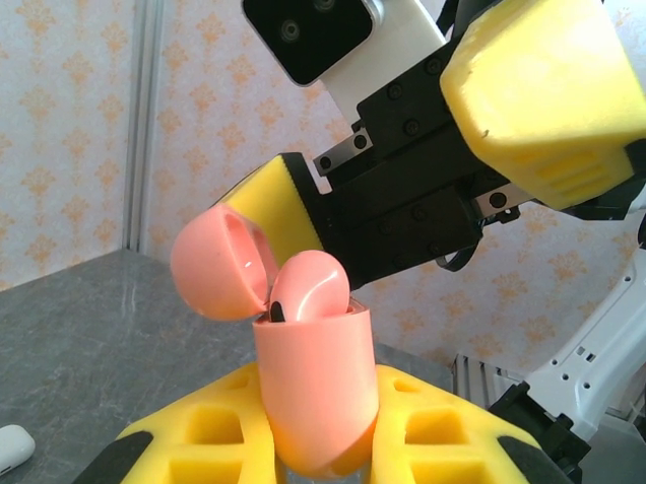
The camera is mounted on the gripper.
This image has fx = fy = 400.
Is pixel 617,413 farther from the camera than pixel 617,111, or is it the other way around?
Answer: pixel 617,413
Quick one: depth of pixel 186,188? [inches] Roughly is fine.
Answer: around 33 in
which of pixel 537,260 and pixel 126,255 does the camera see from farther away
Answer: pixel 126,255
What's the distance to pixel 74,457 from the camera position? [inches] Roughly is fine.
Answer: around 15 in
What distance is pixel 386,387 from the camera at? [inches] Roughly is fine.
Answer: around 3 in
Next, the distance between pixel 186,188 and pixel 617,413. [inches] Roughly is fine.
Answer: around 34 in
